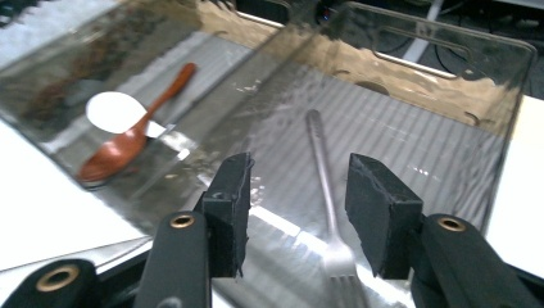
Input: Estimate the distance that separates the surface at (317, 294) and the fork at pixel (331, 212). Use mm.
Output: 61 millimetres
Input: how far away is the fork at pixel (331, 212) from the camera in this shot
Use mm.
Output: 218 millimetres
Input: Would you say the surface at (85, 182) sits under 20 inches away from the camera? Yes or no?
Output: yes
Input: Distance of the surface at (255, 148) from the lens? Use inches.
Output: 9.3 inches
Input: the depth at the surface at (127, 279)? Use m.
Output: 0.061 metres
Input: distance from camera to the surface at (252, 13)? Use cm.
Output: 34.1 centimetres
